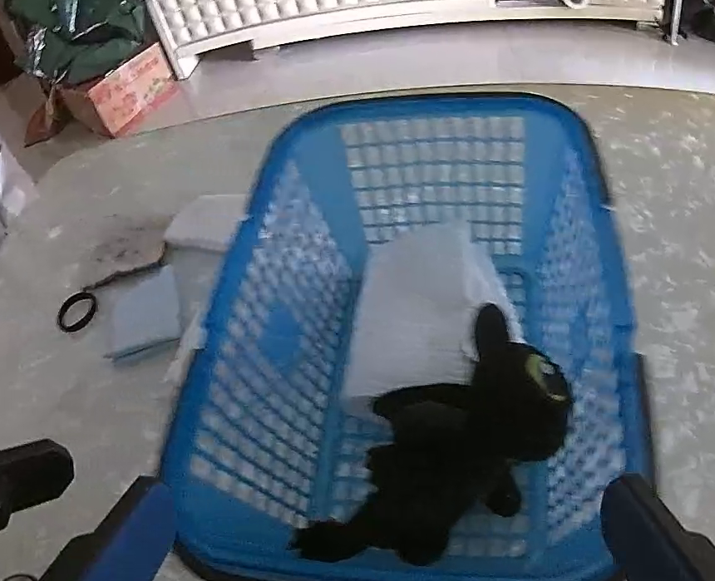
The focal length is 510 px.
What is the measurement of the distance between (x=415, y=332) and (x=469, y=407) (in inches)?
2.35

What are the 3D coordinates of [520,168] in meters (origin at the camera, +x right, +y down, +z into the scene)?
(0.101, -0.078, 0.303)

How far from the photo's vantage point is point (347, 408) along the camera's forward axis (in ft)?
0.929

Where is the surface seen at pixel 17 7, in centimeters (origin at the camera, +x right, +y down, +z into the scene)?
(-122.1, -103.6, 131.3)

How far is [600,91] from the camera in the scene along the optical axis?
492 millimetres

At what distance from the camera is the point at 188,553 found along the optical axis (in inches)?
6.03

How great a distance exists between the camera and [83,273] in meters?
0.482

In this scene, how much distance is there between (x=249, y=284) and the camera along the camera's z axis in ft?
0.810

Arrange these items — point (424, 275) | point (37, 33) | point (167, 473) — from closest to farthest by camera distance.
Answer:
point (167, 473)
point (424, 275)
point (37, 33)

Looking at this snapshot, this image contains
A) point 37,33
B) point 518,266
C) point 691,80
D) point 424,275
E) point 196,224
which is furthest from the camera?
point 37,33

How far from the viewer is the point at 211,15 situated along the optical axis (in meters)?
1.534

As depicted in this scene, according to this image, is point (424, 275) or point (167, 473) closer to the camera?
point (167, 473)

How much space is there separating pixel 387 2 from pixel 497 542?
5.385 ft

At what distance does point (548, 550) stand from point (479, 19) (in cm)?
165.1

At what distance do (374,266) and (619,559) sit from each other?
0.268m

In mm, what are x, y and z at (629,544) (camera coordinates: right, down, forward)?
(54, 50, 82)

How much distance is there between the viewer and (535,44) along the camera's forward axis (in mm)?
1408

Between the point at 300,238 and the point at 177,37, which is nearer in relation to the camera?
the point at 300,238

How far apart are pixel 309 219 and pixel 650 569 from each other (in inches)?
10.84

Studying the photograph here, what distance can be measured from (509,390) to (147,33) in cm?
181.0

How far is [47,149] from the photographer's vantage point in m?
1.737

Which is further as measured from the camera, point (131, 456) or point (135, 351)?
point (135, 351)

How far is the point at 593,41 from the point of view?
137.8 cm
